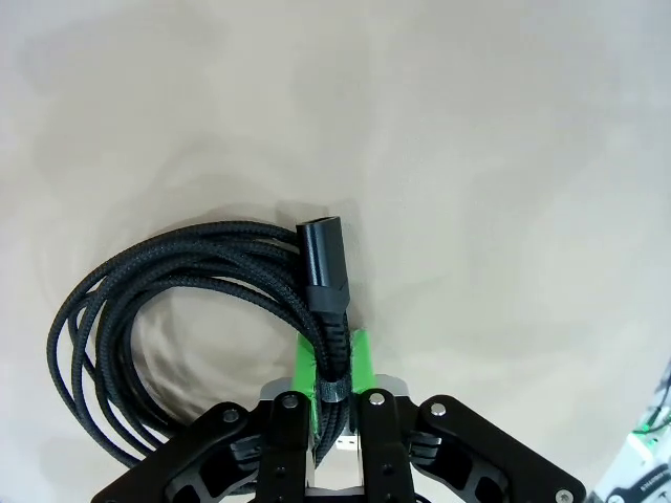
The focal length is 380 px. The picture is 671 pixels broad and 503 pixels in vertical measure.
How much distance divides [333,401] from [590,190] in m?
0.144

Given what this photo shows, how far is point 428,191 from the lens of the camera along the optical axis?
13.5 cm

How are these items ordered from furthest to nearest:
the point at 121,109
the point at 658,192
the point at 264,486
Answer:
1. the point at 658,192
2. the point at 121,109
3. the point at 264,486

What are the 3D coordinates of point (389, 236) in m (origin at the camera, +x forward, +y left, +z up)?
(0.141, -0.020, 0.008)

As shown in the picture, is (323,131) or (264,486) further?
(323,131)

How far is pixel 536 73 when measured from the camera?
0.121 meters

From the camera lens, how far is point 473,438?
3.47 inches

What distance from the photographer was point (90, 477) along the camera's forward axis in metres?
0.184

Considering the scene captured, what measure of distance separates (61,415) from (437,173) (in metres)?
0.227

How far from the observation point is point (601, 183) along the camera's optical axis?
14.1 cm

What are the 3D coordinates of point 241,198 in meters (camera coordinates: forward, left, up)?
(0.129, 0.033, 0.021)

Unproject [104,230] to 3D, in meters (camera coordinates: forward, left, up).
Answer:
(0.127, 0.089, 0.011)

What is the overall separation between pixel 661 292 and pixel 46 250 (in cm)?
32.8

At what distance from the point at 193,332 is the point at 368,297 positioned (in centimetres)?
7.3

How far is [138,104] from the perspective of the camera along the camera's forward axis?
11.2 cm

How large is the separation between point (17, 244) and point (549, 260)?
0.237m

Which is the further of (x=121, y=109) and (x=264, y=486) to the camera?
(x=121, y=109)

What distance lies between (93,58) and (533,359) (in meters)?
0.238

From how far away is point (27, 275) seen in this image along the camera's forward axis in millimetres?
129

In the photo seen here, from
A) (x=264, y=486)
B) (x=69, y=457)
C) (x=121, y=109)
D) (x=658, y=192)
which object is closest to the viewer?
(x=264, y=486)

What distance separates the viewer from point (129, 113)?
0.369 feet

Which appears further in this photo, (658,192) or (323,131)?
(658,192)

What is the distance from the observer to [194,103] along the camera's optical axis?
0.114 m
